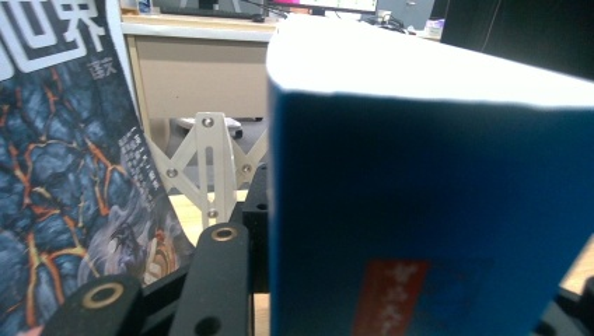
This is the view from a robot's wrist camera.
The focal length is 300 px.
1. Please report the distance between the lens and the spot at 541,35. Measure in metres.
About 1.141 metres.
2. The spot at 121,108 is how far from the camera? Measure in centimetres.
About 21.8 centimetres.
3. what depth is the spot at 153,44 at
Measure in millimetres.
About 1231 millimetres.
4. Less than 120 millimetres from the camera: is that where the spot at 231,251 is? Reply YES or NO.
YES.
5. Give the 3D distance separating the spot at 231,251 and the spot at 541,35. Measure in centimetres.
About 151.7 centimetres.
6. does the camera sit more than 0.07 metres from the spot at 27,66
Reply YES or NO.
YES.
